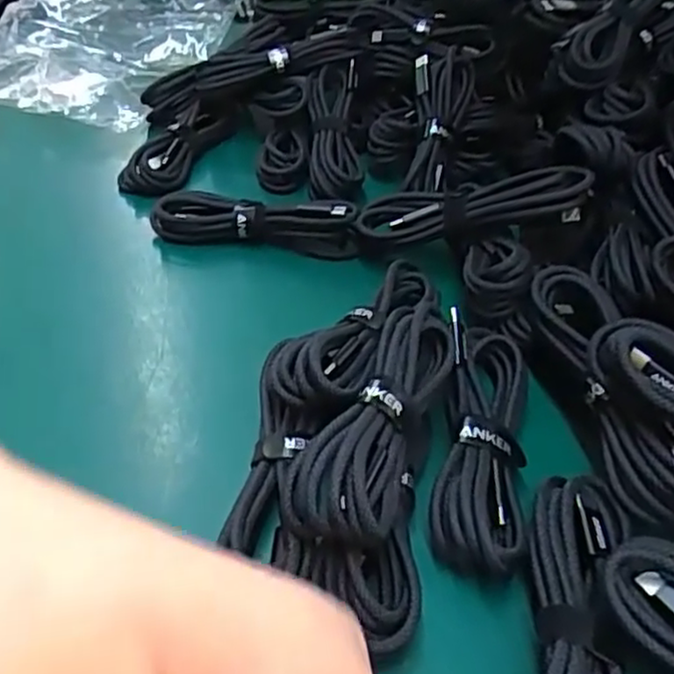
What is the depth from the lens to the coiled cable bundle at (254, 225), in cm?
38.1
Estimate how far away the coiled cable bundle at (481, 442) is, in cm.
26.5
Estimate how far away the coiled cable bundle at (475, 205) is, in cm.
35.1
